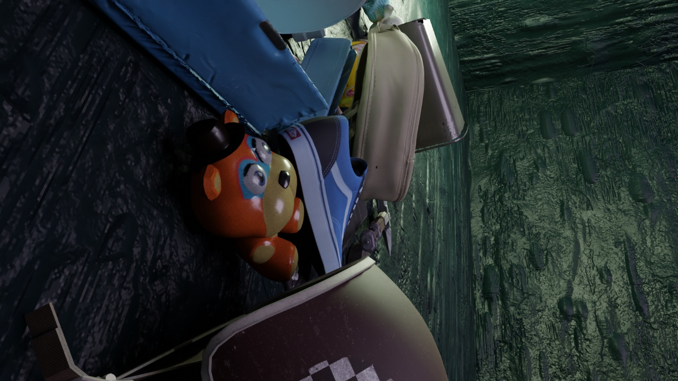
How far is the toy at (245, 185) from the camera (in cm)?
45.1
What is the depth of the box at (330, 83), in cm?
64.4
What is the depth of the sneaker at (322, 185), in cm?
58.2
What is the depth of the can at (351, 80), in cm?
82.5
